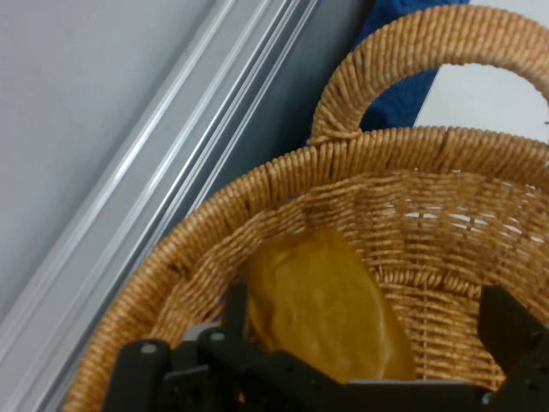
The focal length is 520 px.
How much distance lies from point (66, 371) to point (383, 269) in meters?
0.213

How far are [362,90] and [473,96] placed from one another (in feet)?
0.522

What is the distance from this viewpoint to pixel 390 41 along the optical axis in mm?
191

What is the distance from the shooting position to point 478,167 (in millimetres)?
221

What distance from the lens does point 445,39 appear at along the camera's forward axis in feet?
0.603

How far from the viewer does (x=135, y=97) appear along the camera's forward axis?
403mm

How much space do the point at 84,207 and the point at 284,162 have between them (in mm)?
215

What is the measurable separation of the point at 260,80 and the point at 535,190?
0.276 m

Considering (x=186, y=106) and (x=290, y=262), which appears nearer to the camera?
(x=290, y=262)

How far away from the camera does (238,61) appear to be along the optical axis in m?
0.429

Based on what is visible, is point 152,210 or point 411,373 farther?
point 152,210

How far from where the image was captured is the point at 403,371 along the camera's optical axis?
20.5 cm

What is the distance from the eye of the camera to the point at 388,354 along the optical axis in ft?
0.664

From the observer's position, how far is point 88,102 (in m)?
0.363

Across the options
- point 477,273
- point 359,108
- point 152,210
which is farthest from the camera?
point 152,210

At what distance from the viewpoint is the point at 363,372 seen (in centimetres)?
19.8

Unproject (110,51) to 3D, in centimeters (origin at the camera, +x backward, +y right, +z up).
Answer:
(-36.6, -11.5, 10.8)

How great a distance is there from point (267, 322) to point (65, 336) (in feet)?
0.625

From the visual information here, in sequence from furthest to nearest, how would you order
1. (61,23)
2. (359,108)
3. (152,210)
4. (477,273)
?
(152,210)
(61,23)
(477,273)
(359,108)

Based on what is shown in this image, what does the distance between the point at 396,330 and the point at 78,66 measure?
26.6cm

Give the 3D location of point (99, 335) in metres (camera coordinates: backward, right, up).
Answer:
(-0.197, -0.066, -0.049)

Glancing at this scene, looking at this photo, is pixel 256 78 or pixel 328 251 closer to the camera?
pixel 328 251

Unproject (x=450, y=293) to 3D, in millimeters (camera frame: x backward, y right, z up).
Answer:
(-255, 86, -43)
